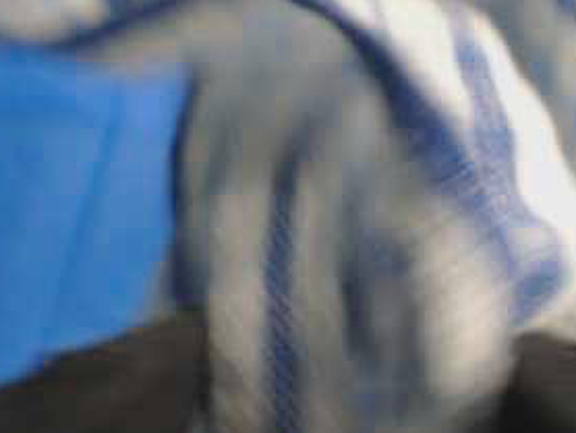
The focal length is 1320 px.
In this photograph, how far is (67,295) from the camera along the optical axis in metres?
0.584

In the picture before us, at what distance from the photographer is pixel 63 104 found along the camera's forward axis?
65.6 cm

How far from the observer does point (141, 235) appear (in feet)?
1.990

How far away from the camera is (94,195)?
0.620m

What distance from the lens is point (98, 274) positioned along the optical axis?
592 millimetres

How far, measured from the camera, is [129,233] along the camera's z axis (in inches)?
23.90

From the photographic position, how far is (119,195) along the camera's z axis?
0.621 m

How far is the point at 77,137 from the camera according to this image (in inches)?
25.30

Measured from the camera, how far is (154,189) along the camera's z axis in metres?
0.622
